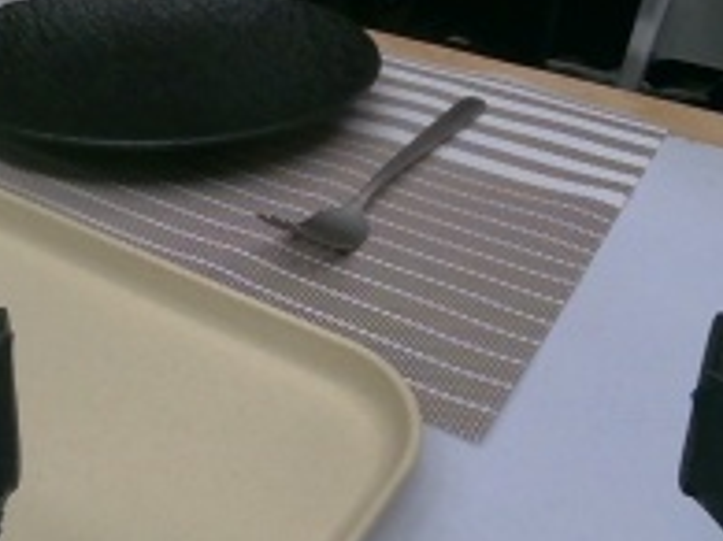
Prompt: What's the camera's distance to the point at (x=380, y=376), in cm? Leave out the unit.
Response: 21.7

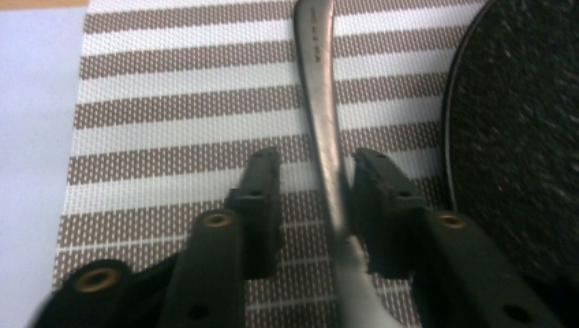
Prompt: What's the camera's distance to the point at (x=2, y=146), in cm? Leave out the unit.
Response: 11.4

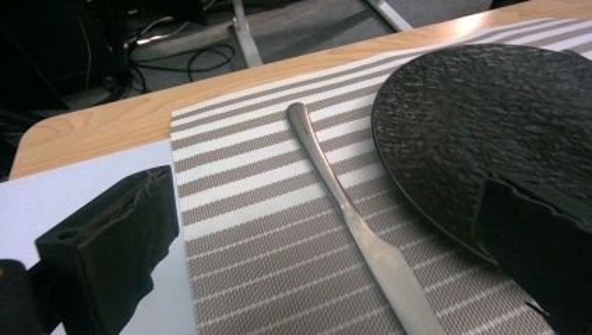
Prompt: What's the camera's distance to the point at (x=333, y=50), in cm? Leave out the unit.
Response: 34.5

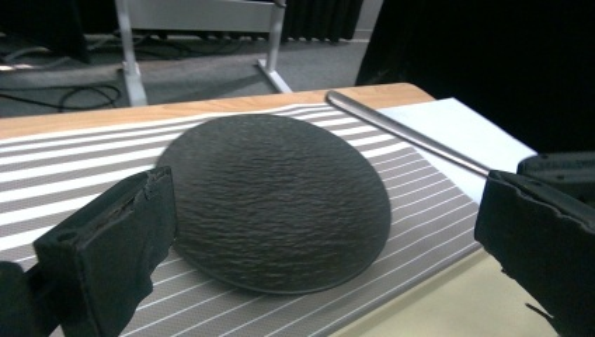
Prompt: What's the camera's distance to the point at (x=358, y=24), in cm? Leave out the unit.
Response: 258.3

